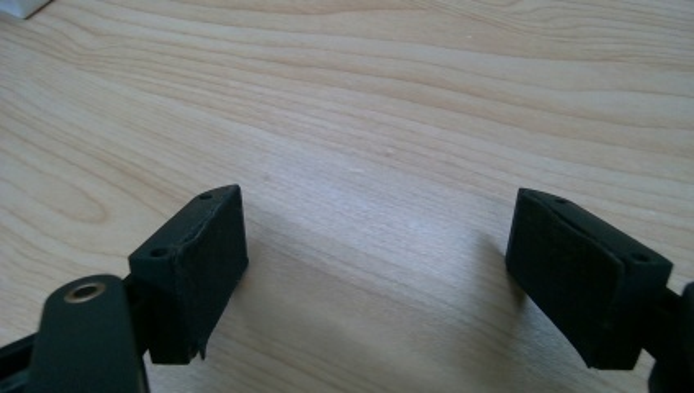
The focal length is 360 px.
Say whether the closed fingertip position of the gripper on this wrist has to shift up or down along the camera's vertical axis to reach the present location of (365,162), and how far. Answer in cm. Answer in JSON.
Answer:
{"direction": "up", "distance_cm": 2.0}

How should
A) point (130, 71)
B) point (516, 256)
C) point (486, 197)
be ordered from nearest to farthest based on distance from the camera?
1. point (516, 256)
2. point (486, 197)
3. point (130, 71)

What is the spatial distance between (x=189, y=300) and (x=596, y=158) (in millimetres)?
131

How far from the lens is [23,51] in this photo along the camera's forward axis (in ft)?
0.466

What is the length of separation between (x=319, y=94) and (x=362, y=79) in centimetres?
1.8

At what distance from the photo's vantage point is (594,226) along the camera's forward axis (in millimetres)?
70

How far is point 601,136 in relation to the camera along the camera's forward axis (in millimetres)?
124

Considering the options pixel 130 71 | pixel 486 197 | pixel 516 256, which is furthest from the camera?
pixel 130 71

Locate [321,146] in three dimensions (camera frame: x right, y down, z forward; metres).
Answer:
(-0.008, -0.017, 0.121)

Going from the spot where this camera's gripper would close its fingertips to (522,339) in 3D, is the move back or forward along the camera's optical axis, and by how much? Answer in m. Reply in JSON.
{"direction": "back", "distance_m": 0.019}

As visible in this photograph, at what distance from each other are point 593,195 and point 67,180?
0.170m

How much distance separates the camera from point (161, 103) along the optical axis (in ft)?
0.424

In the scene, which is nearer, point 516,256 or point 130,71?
point 516,256

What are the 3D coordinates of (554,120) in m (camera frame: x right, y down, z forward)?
(0.075, -0.028, 0.127)

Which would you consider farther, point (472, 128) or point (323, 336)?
point (472, 128)

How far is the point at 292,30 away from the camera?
0.484 ft

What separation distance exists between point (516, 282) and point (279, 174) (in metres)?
0.078

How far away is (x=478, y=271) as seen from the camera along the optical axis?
0.102m

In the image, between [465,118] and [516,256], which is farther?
[465,118]

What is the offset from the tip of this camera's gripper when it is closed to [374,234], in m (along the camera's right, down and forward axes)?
(0.000, 0.003, -0.006)

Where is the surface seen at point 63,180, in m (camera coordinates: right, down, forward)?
(-0.092, -0.005, 0.115)

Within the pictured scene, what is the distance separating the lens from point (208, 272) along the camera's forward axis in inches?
2.79

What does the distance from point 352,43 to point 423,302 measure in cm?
10.4

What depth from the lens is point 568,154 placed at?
4.74 inches

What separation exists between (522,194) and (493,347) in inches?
1.62

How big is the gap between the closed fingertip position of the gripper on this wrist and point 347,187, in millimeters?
14

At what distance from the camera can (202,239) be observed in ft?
0.225
